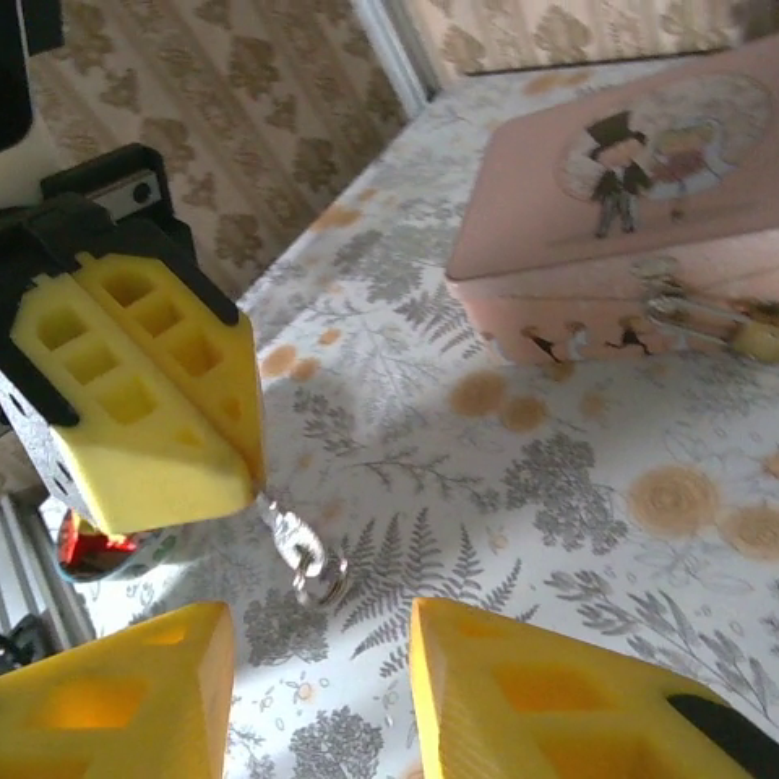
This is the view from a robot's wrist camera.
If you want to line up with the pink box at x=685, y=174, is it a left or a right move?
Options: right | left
right
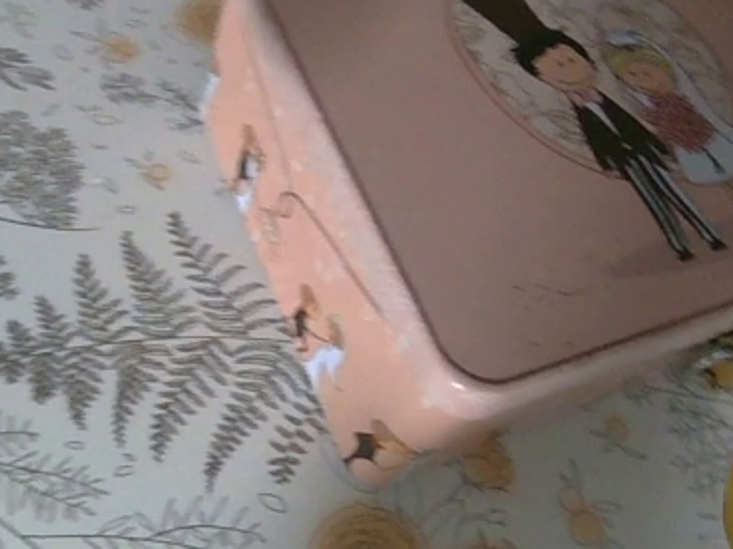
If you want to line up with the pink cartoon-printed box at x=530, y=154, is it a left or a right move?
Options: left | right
right
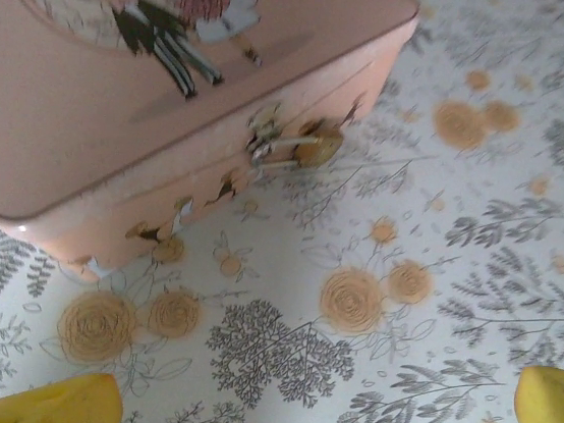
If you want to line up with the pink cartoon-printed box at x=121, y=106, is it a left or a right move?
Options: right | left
left
